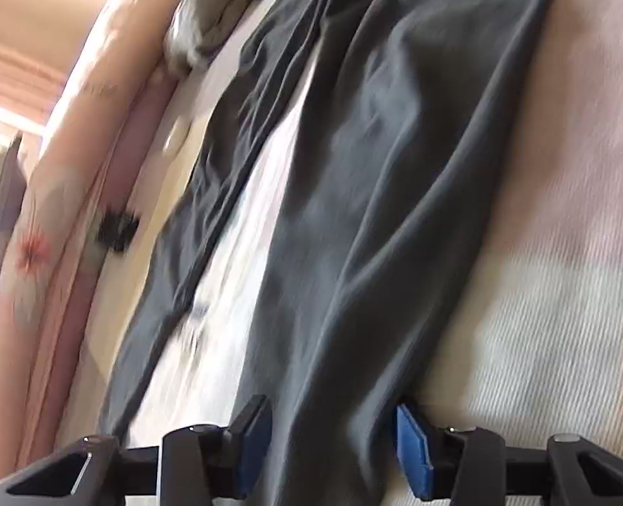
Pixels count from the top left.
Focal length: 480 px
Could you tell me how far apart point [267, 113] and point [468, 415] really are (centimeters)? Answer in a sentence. A string stretched from point [267, 113] to point [468, 415] would measure 30.3 centimeters.
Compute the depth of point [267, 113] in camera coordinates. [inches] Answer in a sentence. Measured from the camera, point [267, 113] is 14.9 inches away.
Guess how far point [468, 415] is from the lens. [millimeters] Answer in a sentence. Point [468, 415] lies at roughly 137 millimeters from the camera.
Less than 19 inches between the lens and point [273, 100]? Yes.
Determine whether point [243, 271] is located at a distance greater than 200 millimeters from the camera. Yes.
